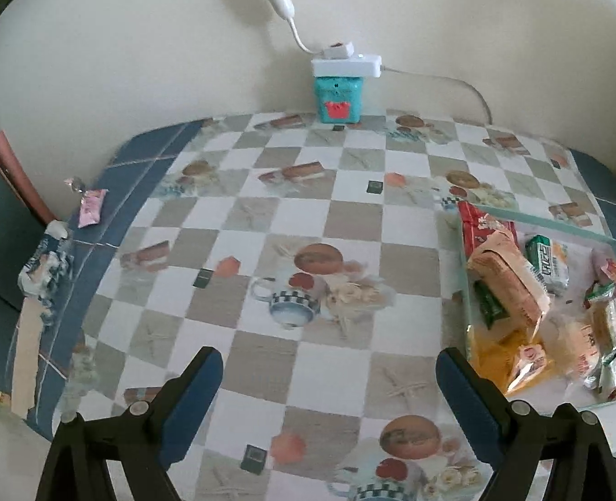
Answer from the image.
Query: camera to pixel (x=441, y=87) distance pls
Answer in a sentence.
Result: It's 17.2 inches away.
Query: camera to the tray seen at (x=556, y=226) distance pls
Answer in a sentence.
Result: It's 10.4 inches away.
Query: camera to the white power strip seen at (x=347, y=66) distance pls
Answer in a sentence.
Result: It's 15.6 inches away.
